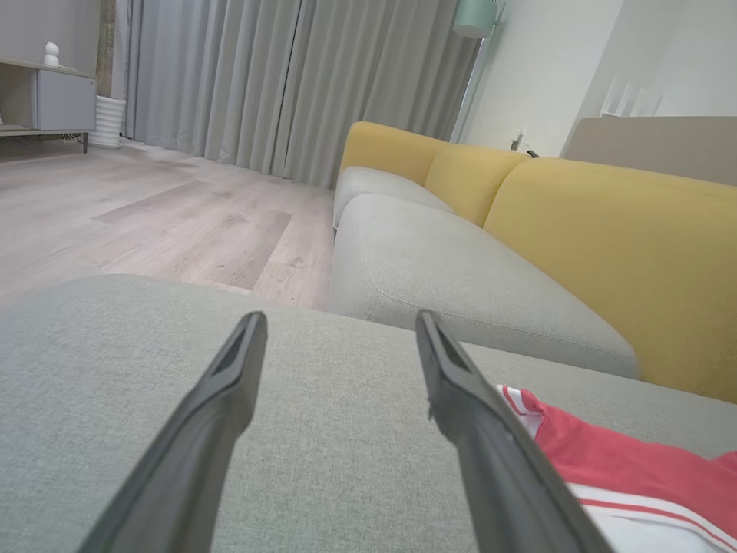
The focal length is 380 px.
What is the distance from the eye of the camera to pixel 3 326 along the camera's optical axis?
0.886 ft

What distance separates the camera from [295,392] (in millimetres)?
275

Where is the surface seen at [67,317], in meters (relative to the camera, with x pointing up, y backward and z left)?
(-0.035, -0.297, 0.259)

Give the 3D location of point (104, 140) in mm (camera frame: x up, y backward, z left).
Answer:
(1021, -2652, 1971)

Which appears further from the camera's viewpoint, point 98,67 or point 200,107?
point 200,107

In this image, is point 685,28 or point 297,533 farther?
point 685,28

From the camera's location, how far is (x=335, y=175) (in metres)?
3.630

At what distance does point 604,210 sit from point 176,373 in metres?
1.086

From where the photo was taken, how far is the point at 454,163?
2.291m

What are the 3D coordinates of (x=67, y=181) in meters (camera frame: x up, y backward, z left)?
(0.484, -1.760, 1.519)

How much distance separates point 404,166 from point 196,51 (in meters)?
2.124

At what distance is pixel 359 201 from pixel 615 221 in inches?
32.33

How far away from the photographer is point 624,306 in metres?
0.859

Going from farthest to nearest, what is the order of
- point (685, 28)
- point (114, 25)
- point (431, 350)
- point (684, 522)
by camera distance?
point (114, 25) → point (685, 28) → point (684, 522) → point (431, 350)

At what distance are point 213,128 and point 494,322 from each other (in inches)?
138.59

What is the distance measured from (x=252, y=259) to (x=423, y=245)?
2.791ft

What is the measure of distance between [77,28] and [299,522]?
3.466 m

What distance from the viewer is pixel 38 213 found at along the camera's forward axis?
1.329 metres

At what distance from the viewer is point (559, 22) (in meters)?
2.125

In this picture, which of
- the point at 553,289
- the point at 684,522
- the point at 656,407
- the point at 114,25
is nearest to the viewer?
the point at 684,522

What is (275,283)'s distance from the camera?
1.342 metres

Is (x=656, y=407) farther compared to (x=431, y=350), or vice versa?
(x=656, y=407)

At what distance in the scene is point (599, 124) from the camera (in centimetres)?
161.3
